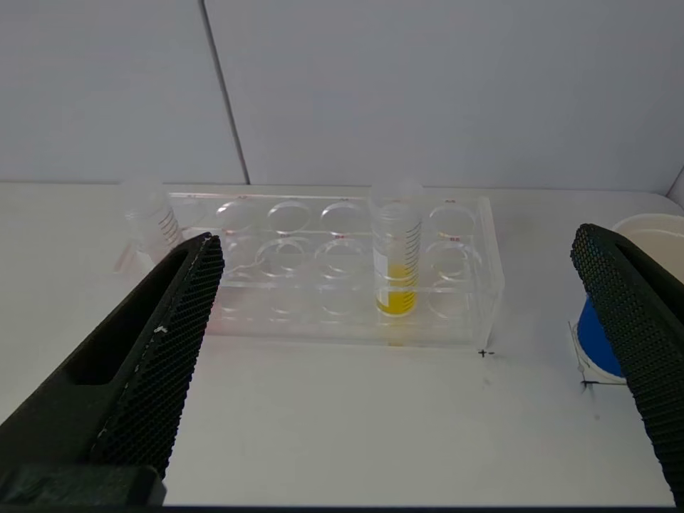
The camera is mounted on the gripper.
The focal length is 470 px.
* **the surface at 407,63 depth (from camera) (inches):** 14
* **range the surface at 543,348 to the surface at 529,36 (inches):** 9
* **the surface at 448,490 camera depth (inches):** 10
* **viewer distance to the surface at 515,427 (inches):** 11
